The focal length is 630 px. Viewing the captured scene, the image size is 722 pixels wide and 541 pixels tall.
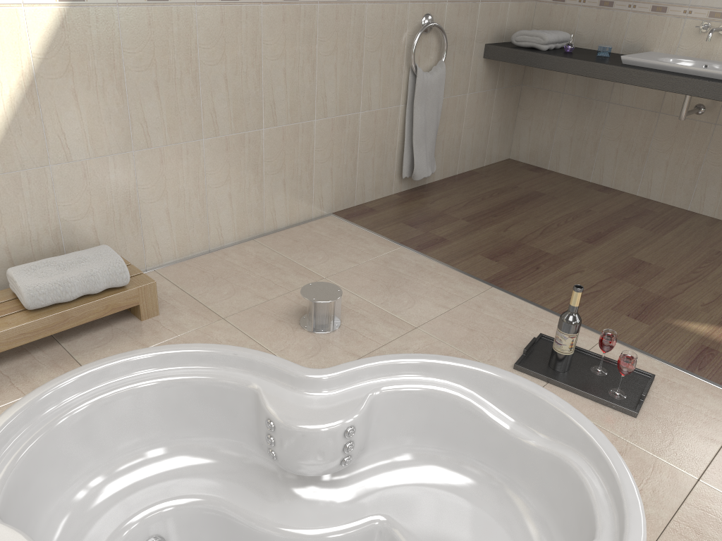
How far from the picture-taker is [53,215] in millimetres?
2210

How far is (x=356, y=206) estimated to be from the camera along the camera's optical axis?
11.0ft

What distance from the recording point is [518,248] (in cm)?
299

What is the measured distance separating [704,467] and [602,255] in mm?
1399

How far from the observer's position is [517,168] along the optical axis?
4.16 m

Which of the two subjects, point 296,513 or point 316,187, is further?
point 316,187

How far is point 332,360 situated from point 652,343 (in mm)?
1187

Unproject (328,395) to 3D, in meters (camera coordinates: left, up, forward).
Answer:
(0.10, -0.40, 1.99)

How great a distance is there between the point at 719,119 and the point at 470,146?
4.49 ft

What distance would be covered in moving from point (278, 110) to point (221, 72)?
34cm

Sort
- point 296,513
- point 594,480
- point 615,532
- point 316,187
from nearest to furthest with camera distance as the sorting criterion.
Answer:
1. point 615,532
2. point 594,480
3. point 296,513
4. point 316,187

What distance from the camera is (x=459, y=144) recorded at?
3.85m

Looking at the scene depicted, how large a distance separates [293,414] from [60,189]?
3.79 feet

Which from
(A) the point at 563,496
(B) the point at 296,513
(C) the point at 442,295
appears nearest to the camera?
(A) the point at 563,496

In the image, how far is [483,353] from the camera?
7.12 feet

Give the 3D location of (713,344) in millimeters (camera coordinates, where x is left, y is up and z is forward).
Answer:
(-1306, -273, 2319)

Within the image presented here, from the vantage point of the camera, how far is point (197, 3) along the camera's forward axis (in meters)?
2.31

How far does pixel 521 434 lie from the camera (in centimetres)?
200

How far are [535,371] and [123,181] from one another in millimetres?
1643

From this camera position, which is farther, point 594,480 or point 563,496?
point 563,496

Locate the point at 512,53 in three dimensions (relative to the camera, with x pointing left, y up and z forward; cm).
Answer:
(-86, 124, 356)

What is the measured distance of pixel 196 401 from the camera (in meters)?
2.09

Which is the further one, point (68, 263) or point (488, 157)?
point (488, 157)
